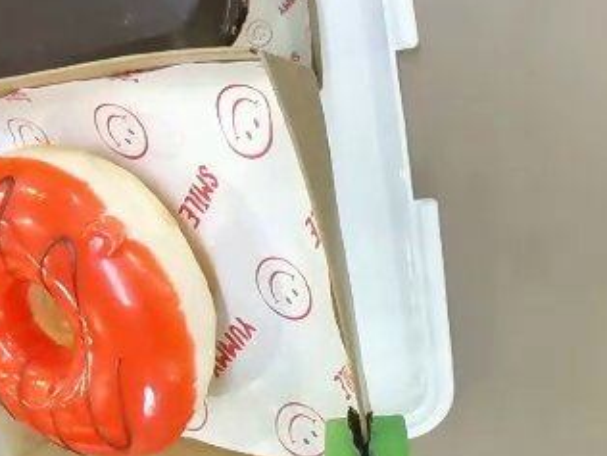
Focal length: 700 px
range the red-glazed donut at column 70, row 301 to the brown cardboard tray at column 271, row 141: 62 millimetres
the spot at column 152, row 370 depth from viewpoint: 161 millimetres
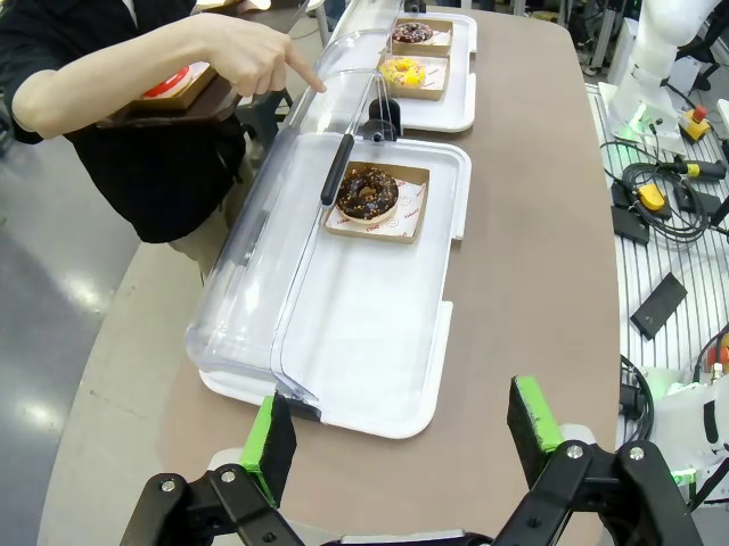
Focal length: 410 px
range the spot at column 129, row 280 to the chocolate donut at column 369, row 191: 1567 millimetres
the chocolate donut at column 369, row 191 depth from viewpoint: 606 millimetres
